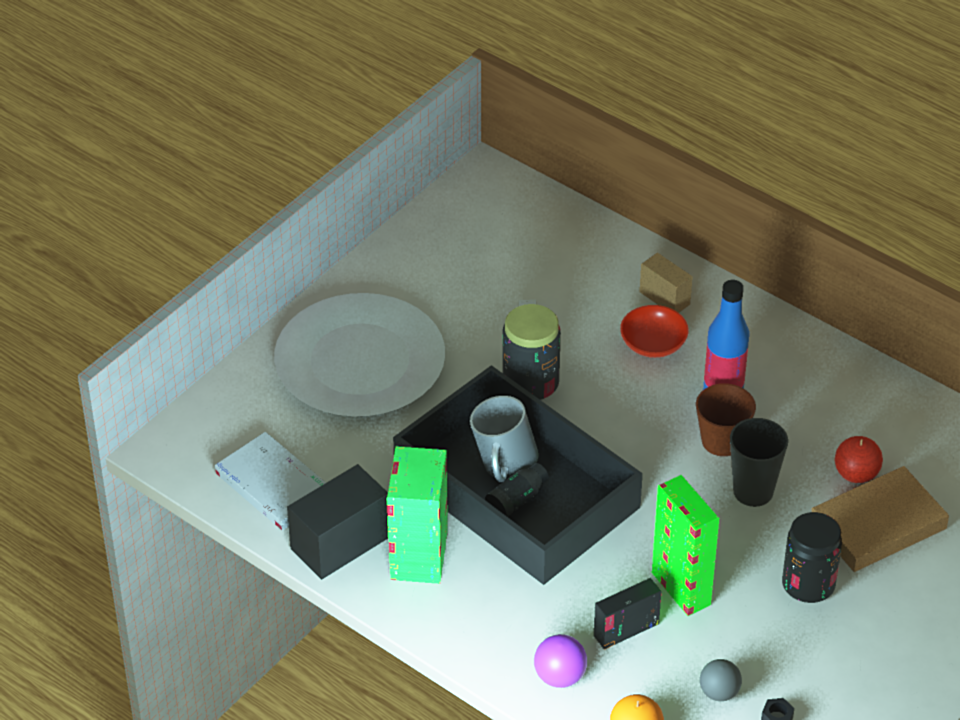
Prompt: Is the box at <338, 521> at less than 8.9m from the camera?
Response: yes

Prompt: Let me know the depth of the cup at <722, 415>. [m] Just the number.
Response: 3.90

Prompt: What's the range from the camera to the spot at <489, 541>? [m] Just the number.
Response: 3.76

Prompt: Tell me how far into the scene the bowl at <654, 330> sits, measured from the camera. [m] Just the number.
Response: 4.05

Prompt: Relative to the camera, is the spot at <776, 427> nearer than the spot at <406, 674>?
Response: yes

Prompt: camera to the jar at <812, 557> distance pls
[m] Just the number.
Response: 3.61

